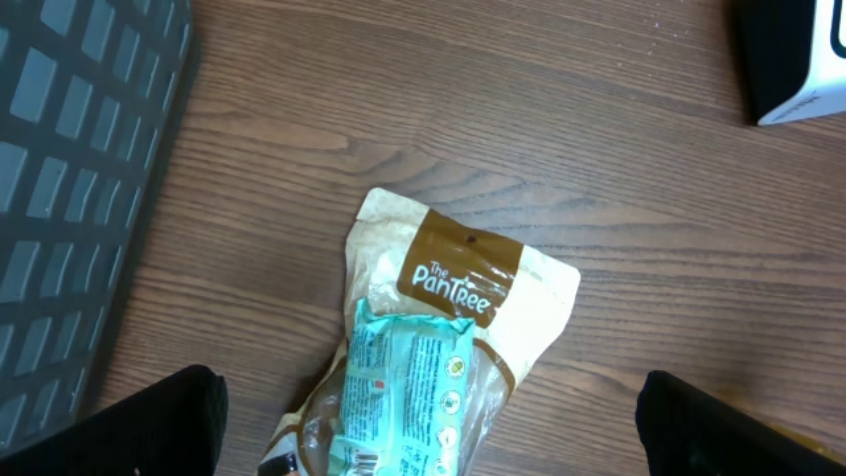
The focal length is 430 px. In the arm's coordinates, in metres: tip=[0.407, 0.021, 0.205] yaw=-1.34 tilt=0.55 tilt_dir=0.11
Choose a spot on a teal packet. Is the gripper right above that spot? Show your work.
Teal packet: at (398, 435)
Going straight down, the gripper lands at: (401, 322)
Gap right in the image ≈ -0.001 m
Gap up in the image ≈ -0.065 m
Image right, in the arm's axes = (cos(yaw), sin(yaw)) = (cos(-1.34), sin(-1.34)) = (0.229, -0.973)
Image up, in the arm's axes = (-sin(yaw), cos(yaw)) = (0.973, 0.229)
Move = gap right · image right + gap up · image up = -0.001 · (0.229, -0.973) + (-0.065) · (0.973, 0.229) = (-0.063, -0.014) m
Goal = tip + move = (0.407, 0.021) + (-0.063, -0.014) = (0.344, 0.007) m
Length of the move = √((-0.063)² + (-0.014)²) = 0.065 m
Lined up (within 0.02 m)? 0.065 ≥ 0.02, so no
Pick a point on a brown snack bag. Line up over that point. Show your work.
Brown snack bag: at (432, 266)
Going straight down, the gripper lands at: (401, 322)
Gap right in the image ≈ 0.019 m
Gap up in the image ≈ 0.034 m
Image right, in the arm's axes = (cos(yaw), sin(yaw)) = (cos(-1.34), sin(-1.34)) = (0.229, -0.973)
Image up, in the arm's axes = (-sin(yaw), cos(yaw)) = (0.973, 0.229)
Move = gap right · image right + gap up · image up = 0.019 · (0.229, -0.973) + 0.034 · (0.973, 0.229) = (0.037, -0.011) m
Goal = tip + move = (0.407, 0.021) + (0.037, -0.011) = (0.444, 0.010) m
Length of the move = √(0.037² + (-0.011)²) = 0.039 m
Already lined up (within 0.02 m)? 0.039 ≥ 0.02, so no
